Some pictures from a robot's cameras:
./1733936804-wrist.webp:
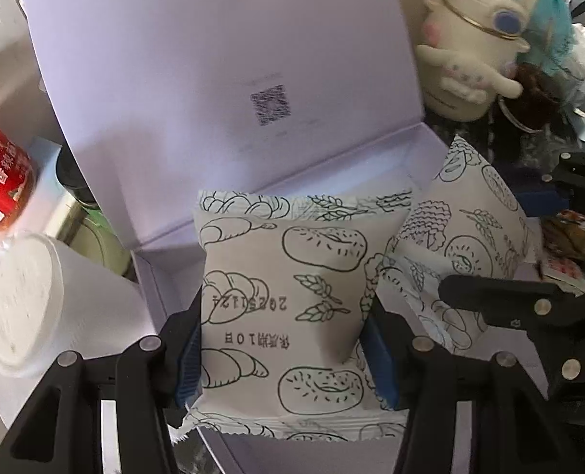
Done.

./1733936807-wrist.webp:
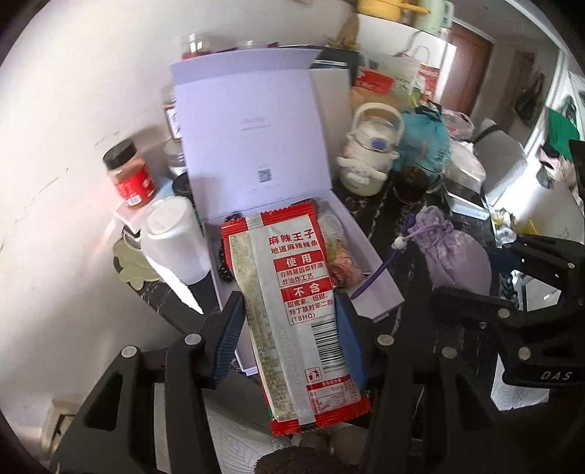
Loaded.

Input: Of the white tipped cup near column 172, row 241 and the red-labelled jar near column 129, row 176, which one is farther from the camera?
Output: The red-labelled jar.
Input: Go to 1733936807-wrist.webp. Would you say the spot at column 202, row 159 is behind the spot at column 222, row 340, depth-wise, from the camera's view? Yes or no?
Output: Yes.
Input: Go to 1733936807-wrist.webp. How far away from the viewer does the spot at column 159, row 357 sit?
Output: Roughly 0.069 m.
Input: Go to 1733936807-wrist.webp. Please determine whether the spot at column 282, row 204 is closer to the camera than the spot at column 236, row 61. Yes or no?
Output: No.
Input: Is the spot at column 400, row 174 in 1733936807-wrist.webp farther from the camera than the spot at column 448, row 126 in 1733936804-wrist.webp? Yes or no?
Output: Yes.
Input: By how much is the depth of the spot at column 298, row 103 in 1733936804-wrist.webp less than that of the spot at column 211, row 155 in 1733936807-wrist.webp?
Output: 0.148 m.
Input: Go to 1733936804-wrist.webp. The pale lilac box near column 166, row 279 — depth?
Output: Roughly 0.193 m.
